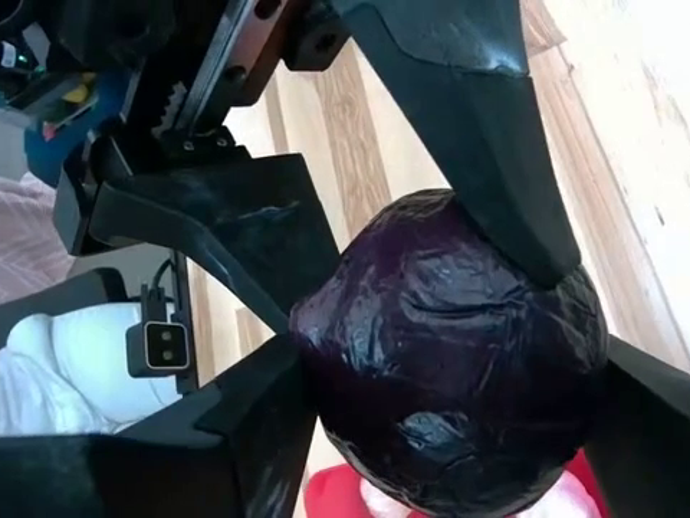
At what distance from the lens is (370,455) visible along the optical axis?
8.1 centimetres

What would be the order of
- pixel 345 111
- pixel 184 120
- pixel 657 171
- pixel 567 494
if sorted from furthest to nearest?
1. pixel 345 111
2. pixel 657 171
3. pixel 567 494
4. pixel 184 120

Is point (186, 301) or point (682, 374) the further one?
point (186, 301)

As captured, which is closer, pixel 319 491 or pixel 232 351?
pixel 319 491

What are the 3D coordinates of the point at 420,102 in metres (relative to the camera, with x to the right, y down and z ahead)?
(0.012, -0.024, 0.071)

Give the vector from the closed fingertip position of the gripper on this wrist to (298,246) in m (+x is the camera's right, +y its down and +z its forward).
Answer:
(-0.034, -0.023, 0.020)

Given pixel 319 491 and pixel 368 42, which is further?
pixel 319 491

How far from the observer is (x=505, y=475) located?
0.073m

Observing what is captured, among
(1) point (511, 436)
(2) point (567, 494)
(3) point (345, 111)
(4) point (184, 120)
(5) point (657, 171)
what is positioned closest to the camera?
(1) point (511, 436)

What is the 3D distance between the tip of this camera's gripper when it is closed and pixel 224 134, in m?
0.084

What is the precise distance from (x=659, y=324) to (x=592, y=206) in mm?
90

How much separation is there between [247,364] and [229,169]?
6.7 centimetres

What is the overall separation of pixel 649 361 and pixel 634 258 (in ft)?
0.845

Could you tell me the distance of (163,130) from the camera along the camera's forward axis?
13.2cm

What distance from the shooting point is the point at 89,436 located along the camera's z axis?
0.039 metres

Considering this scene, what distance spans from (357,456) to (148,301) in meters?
0.417

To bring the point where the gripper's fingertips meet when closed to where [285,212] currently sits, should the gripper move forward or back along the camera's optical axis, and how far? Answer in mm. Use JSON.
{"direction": "forward", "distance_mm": 25}

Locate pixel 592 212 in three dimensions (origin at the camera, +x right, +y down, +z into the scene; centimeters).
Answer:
(17.4, -3.3, 31.1)

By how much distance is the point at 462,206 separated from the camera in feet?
0.257

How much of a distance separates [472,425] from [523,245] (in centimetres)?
2.9

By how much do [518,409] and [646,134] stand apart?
1.039 ft

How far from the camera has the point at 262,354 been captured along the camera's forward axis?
0.283 feet

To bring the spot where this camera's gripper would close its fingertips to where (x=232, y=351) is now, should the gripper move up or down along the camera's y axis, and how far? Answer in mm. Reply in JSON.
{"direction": "down", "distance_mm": 66}

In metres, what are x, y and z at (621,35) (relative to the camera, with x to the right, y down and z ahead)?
(0.205, -0.166, 0.327)

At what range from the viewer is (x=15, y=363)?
75.8 cm

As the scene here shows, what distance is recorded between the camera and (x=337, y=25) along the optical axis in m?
0.124

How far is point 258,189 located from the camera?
0.132 meters
